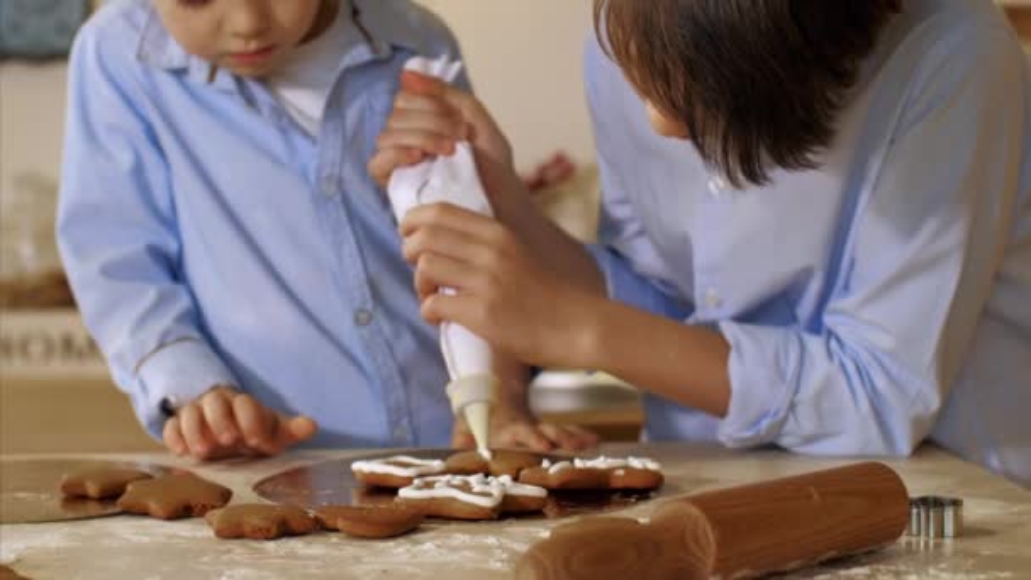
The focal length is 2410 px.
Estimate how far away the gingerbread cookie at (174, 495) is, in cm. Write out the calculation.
Opposite edges: (117, 503), (228, 488)
Physical size ≈ 6.6 cm
Size in the image = √((228 - 117)² + (503 - 488)²) = 112 px
Depth = focal length · physical size / size in the image = 2410 · 6.6 / 112 = 142.0 cm
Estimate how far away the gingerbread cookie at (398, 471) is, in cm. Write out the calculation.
Opposite edges: (355, 477), (445, 465)
Physical size ≈ 5.7 cm
Size in the image = √((445 - 355)² + (477 - 465)²) = 91 px
Depth = focal length · physical size / size in the image = 2410 · 5.7 / 91 = 151.0 cm
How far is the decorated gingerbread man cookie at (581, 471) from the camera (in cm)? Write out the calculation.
Opposite edges: (519, 472), (663, 472)
Physical size ≈ 8.8 cm
Size in the image = 663 - 519 = 144 px
Depth = focal length · physical size / size in the image = 2410 · 8.8 / 144 = 147.3 cm
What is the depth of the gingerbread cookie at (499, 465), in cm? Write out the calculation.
Opposite edges: (446, 458), (540, 464)
Physical size ≈ 5.9 cm
Size in the image = √((540 - 446)² + (464 - 458)²) = 94 px
Depth = focal length · physical size / size in the image = 2410 · 5.9 / 94 = 151.3 cm
